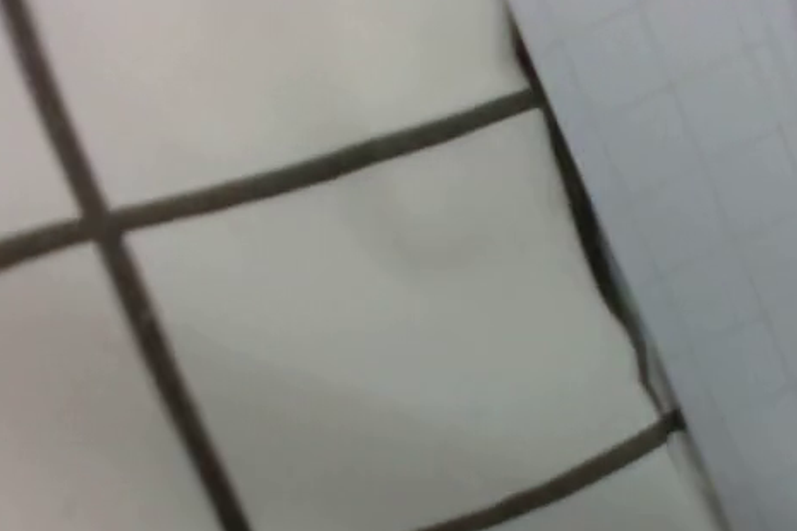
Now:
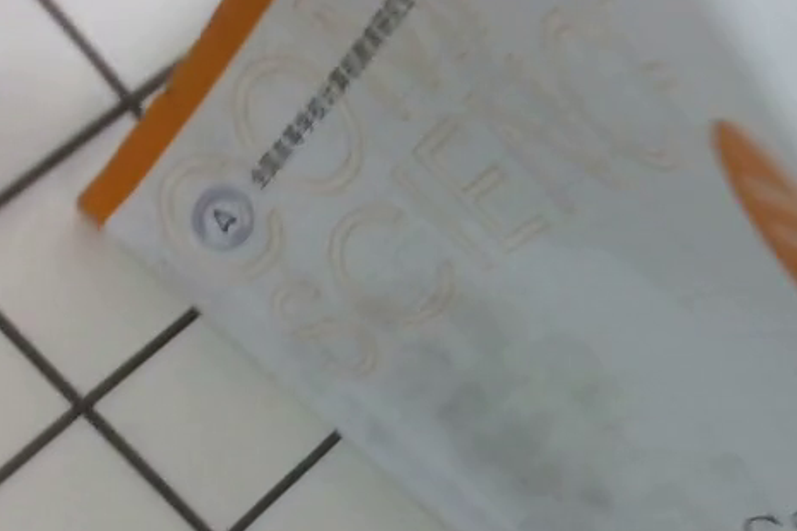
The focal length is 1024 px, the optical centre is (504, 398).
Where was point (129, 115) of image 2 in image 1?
out of view
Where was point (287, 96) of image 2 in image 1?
out of view
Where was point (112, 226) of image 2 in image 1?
out of view
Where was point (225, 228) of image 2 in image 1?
out of view
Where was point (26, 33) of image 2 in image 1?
out of view
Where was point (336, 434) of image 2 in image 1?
out of view
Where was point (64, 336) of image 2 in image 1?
out of view
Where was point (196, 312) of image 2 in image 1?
out of view
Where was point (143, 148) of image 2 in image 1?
out of view
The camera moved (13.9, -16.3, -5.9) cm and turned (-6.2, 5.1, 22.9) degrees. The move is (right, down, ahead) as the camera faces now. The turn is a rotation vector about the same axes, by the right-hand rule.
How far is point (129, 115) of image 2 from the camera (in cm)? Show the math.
In image 1: out of view, so can't triangulate
Estimated depth: about 21.4 cm
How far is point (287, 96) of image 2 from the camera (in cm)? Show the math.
In image 1: out of view, so can't triangulate
Estimated depth: about 21.2 cm
